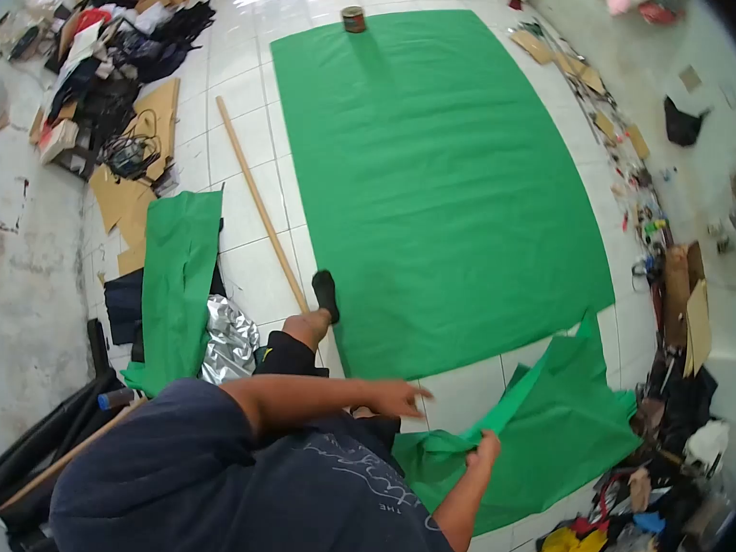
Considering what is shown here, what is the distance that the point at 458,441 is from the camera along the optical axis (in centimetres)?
55.0

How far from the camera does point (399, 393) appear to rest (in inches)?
19.01

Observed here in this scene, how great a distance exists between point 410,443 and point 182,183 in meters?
1.669

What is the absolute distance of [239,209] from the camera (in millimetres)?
1355

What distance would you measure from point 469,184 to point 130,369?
1.898 meters

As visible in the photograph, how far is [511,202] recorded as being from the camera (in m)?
1.272

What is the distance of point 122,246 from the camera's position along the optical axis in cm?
135.6

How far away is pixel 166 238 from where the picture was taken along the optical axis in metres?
1.198

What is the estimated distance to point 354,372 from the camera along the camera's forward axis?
1.238 meters

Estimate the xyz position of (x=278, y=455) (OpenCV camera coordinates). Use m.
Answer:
(-0.073, 0.152, 0.207)

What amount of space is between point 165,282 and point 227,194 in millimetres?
557

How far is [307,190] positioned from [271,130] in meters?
0.446

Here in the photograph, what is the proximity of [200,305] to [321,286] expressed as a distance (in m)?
0.540

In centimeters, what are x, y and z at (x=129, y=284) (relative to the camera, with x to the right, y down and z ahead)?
(-145.8, 4.9, 137.0)

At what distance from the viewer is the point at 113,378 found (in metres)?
1.276

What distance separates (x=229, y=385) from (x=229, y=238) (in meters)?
1.212

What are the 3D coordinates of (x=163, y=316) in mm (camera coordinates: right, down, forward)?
(-922, 184, 1090)

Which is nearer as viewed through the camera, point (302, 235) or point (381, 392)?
point (381, 392)

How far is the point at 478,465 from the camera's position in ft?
1.530

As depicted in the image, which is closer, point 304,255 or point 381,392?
point 381,392
